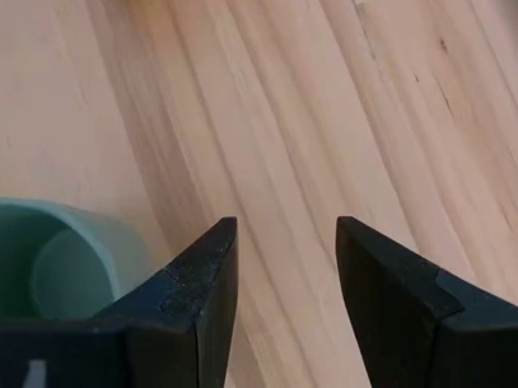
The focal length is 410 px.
The lateral move that lines the hand up with the dark green mug near (3, 253) is 132 mm to the left.
The forward distance from the fingertips along the gripper's axis to the dark green mug near (3, 253) is 75 mm.
